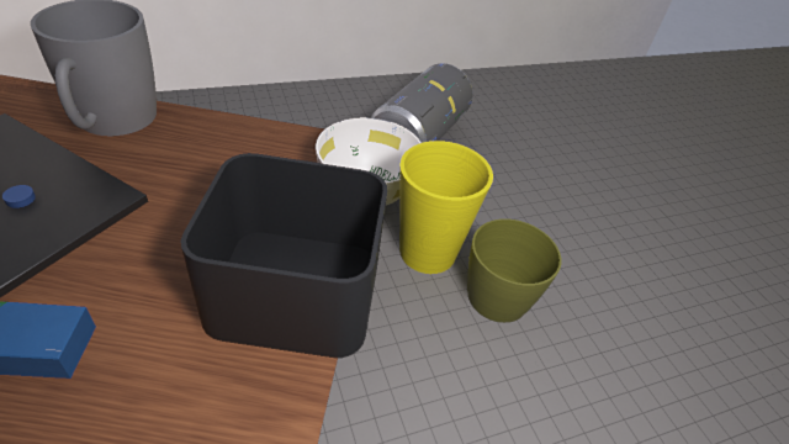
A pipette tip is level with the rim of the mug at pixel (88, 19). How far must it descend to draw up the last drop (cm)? 10.1 centimeters.
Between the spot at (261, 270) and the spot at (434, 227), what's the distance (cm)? 13.9 centimeters.
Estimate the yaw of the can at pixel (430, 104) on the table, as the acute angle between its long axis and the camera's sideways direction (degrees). 60 deg.
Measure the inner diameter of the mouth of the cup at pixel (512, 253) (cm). 6.5 centimeters.
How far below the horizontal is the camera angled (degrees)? 44 deg.
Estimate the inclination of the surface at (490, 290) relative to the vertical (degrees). 7 deg.
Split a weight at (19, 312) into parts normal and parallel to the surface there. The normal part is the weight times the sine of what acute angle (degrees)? 90 deg.
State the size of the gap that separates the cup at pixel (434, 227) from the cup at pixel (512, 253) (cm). 0.7 centimeters.
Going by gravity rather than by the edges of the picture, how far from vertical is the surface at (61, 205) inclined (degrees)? 90 deg.
